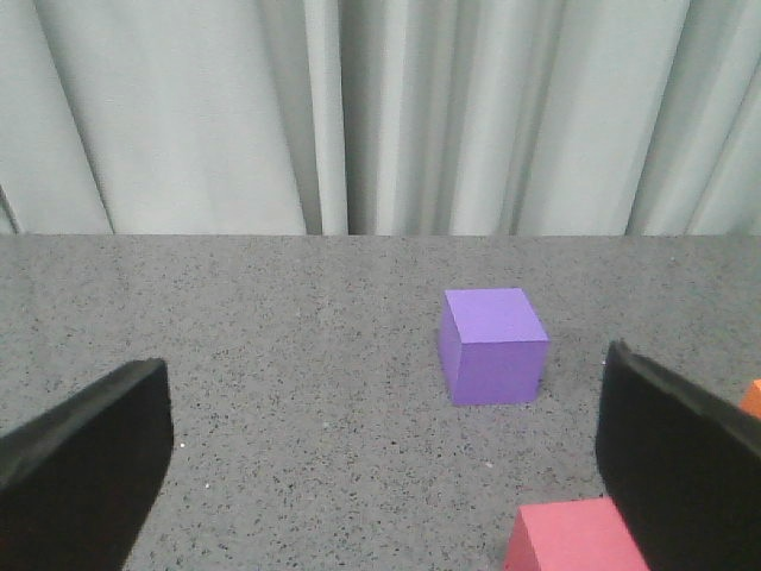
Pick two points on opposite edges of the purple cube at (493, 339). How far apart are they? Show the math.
Physical size ≈ 8.2 cm
Edge pixels: (492, 290), (495, 403)
Apparent size = √((495 − 492)² + (403 − 290)²) = 113 px
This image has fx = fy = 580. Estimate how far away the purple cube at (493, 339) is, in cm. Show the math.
Depth = focal length × physical size ÷ apparent size = 580 × 8.2 ÷ 113 = 42.1 cm
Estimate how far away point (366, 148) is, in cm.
60.6
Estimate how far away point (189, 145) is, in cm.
56.1
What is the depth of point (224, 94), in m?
0.534
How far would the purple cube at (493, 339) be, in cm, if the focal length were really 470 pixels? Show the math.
Depth = focal length × physical size ÷ apparent size = 470 × 8.2 ÷ 113 = 34.1 cm
